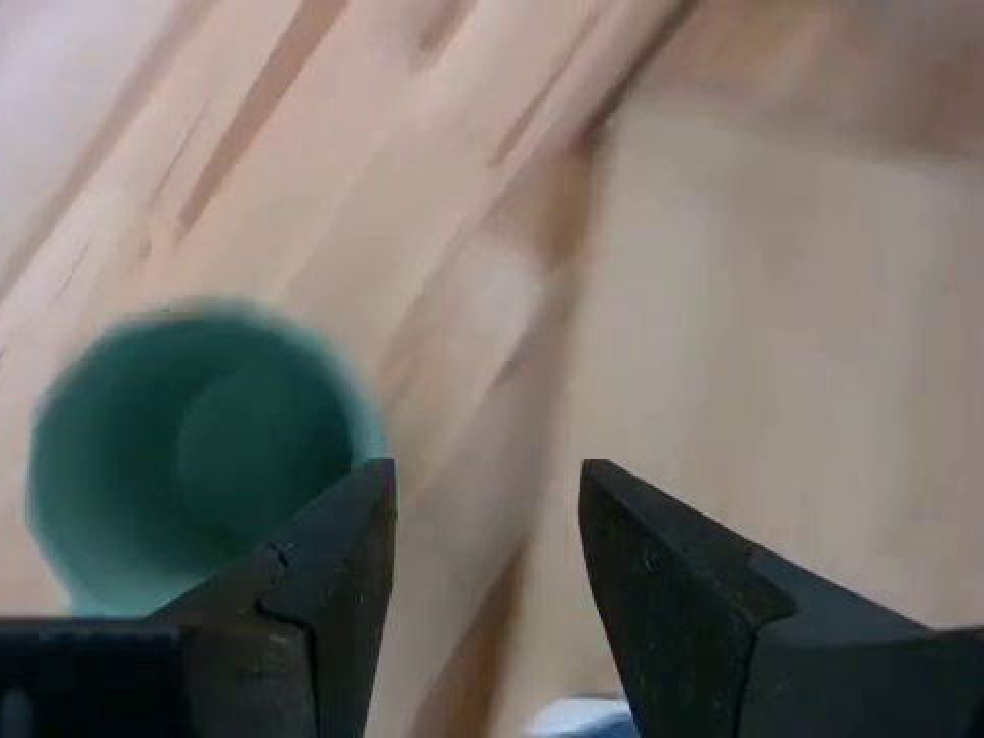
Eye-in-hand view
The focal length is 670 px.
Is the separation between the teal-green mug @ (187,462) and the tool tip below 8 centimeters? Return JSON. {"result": false}
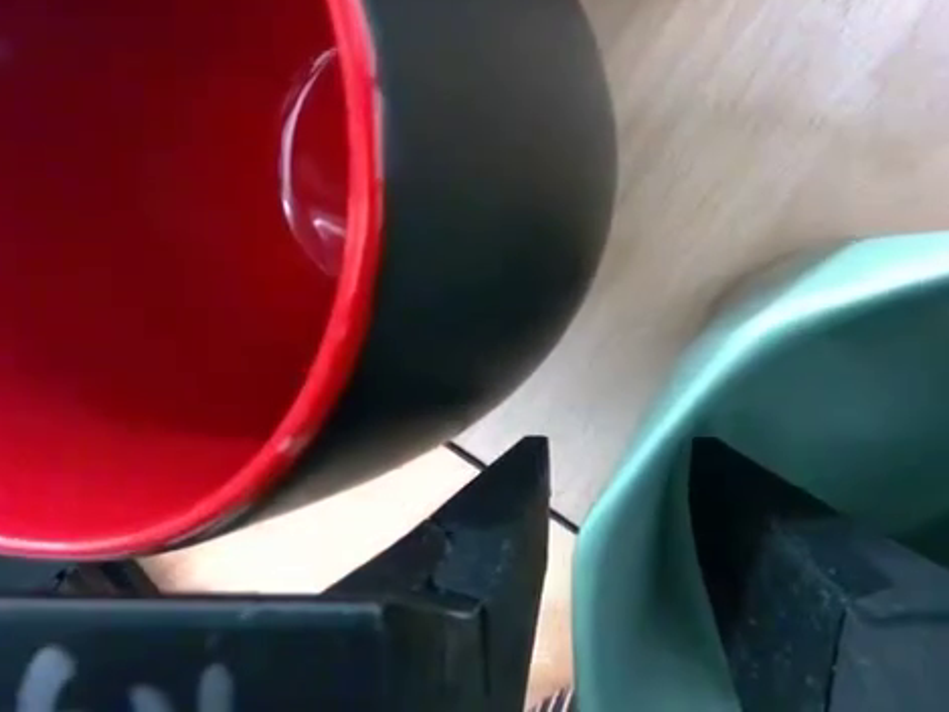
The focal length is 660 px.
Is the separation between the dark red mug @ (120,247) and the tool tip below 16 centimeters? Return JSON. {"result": true}
